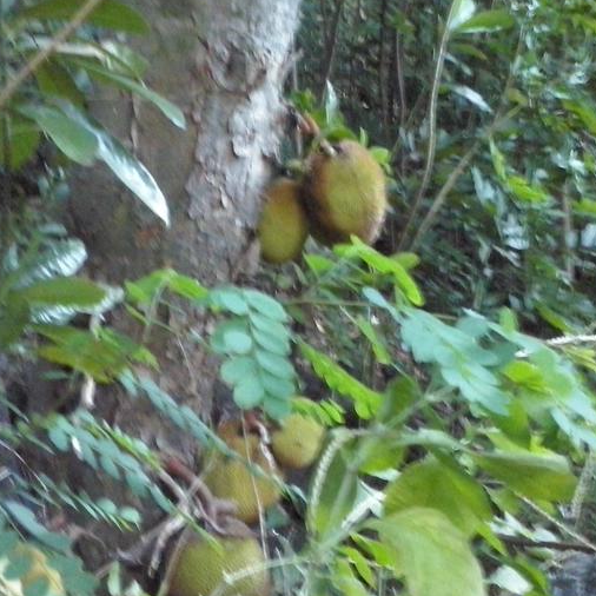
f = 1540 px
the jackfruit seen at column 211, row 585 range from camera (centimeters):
323.8
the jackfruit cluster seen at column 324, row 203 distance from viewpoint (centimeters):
366.5
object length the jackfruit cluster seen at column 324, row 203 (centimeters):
34.3
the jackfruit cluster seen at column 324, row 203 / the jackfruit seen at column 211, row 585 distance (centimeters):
95.5
